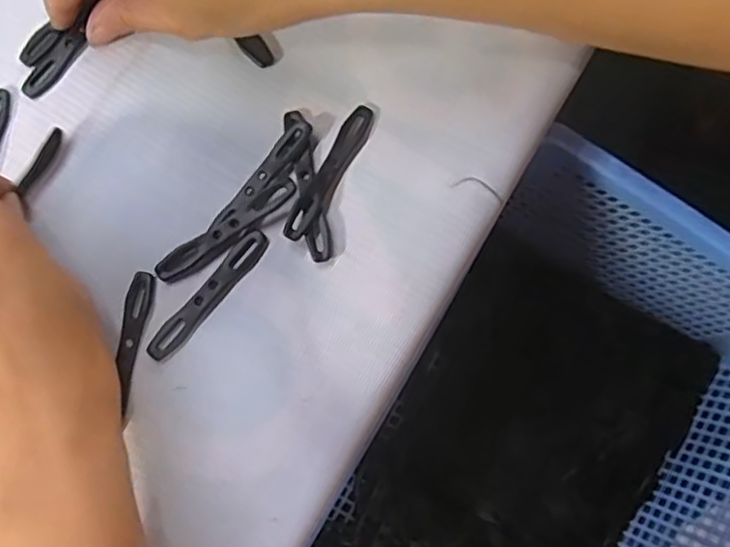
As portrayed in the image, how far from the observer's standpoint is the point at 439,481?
416mm

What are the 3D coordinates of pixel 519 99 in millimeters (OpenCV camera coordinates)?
(68, -77, 299)

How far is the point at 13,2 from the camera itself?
11.22 inches

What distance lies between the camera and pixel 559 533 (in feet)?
1.371

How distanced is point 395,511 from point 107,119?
0.286 m

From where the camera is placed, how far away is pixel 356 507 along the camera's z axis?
405mm

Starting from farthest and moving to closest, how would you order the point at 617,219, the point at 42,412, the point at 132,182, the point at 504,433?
the point at 504,433, the point at 617,219, the point at 132,182, the point at 42,412

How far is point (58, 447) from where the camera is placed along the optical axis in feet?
0.641

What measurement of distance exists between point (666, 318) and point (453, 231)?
0.234m

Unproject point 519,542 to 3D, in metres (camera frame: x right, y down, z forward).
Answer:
(0.095, 0.168, 0.416)

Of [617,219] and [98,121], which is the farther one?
[617,219]

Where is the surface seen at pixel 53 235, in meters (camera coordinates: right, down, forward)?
(-0.134, -0.016, 0.265)

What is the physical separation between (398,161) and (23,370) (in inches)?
6.85

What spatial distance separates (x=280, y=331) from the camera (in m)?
0.270

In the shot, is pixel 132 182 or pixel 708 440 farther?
pixel 708 440

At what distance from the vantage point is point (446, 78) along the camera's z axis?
298 millimetres

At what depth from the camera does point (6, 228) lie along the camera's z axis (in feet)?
0.687

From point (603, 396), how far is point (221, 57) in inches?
12.38

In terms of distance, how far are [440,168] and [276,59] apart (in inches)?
3.51

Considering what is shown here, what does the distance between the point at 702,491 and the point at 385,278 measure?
10.23 inches

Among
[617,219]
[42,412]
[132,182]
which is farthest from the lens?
[617,219]

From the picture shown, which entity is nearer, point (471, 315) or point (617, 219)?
point (617, 219)

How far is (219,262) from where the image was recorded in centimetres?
26.9
